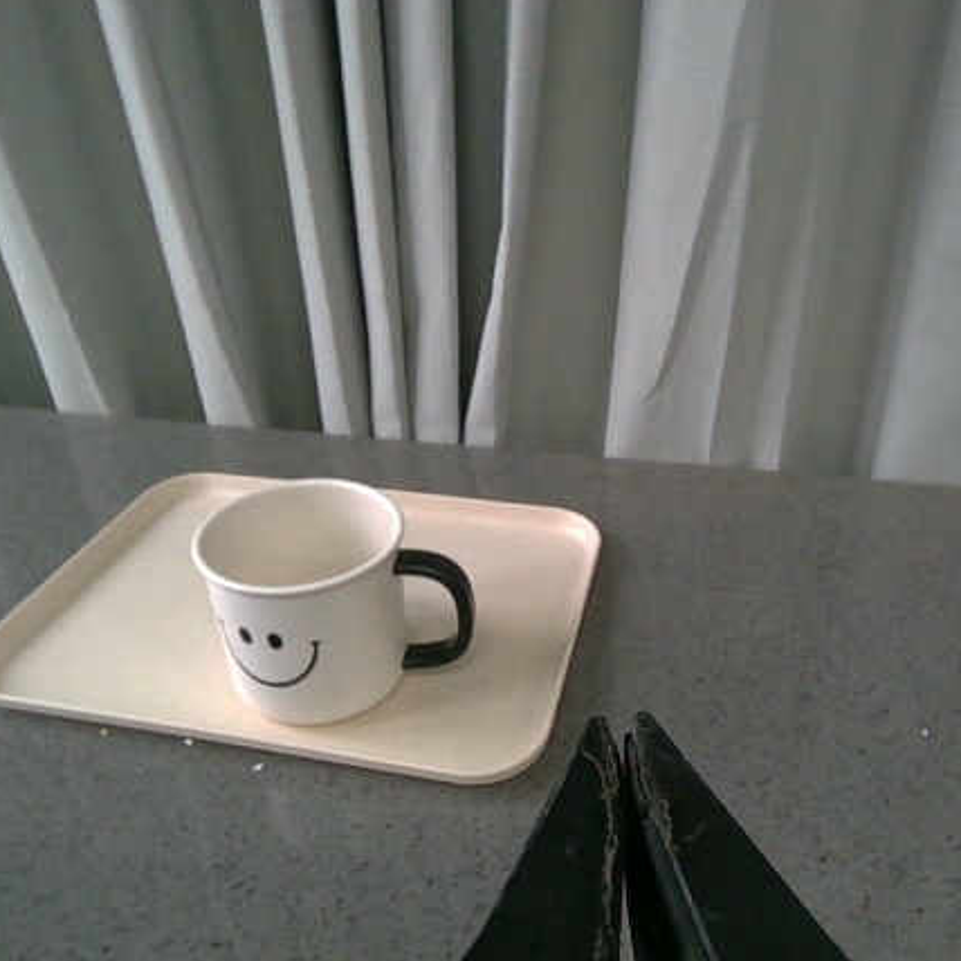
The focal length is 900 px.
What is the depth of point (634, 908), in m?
0.088
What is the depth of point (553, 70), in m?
0.520
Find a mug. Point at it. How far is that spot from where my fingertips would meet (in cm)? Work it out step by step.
Where the fingertips would meet: at (618, 741), depth ≈ 10.0 cm
Mug: at (301, 562), depth ≈ 44.1 cm
Forward = object depth − fingertip depth = 44.1 − 10.0 = 34.1 cm
Right of the fingertips ≈ -13.0 cm
Down from the fingertips ≈ -1.2 cm
Straight-line distance = √(forward² + right² + down²) = √(34.1² + (-13.0)² + (-1.2)²) = 36.5 cm
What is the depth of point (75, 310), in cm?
66.6
